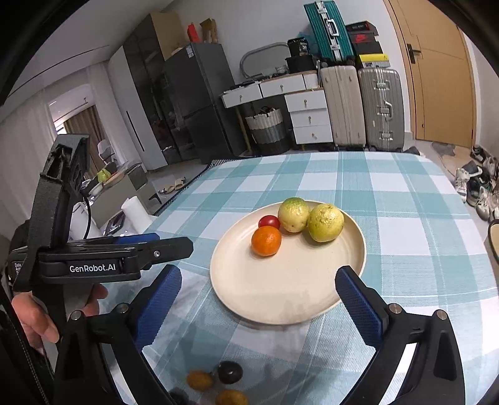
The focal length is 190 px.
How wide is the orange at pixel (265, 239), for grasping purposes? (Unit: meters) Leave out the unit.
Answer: 0.039
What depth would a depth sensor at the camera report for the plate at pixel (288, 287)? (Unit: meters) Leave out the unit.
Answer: 0.210
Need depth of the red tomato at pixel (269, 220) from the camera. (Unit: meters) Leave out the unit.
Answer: 0.274
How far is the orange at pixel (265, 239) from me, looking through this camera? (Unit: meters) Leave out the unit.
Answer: 0.241
